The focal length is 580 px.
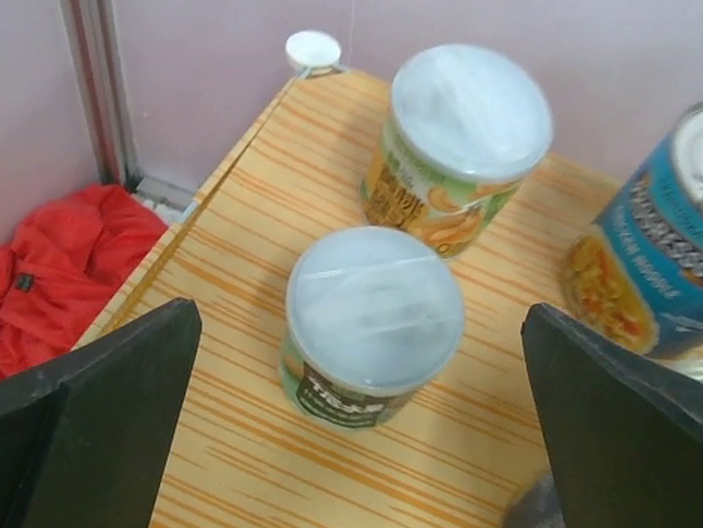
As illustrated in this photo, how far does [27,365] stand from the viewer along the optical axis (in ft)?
1.716

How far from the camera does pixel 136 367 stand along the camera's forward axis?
119 millimetres

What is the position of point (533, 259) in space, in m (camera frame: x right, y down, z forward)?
(0.101, -0.003, 0.320)

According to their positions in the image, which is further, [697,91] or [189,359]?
[697,91]

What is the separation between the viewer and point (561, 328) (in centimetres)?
12.1

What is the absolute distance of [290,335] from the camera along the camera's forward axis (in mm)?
216

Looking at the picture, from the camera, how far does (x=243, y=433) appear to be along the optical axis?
0.242 metres

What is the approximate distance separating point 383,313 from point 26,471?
0.146 m

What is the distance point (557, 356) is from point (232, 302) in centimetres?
18.0

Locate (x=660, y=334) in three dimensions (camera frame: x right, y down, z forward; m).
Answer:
(0.145, 0.033, 0.267)

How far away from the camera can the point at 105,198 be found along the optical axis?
0.635m

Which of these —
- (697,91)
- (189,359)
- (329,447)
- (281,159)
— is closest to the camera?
(189,359)

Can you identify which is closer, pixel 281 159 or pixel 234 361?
pixel 234 361

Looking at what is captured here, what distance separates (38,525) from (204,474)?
0.497ft

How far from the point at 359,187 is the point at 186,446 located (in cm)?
16.1

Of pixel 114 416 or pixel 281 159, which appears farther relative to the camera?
pixel 281 159

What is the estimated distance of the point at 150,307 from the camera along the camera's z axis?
0.264 metres

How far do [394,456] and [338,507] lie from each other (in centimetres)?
3.1

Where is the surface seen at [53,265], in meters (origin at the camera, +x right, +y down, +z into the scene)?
(-0.273, 0.001, 0.538)

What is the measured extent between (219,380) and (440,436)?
99 mm

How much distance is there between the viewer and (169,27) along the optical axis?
1.661 ft

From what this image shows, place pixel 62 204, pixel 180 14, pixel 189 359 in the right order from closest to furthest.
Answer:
pixel 189 359
pixel 180 14
pixel 62 204

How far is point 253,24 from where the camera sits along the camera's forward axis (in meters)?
0.474
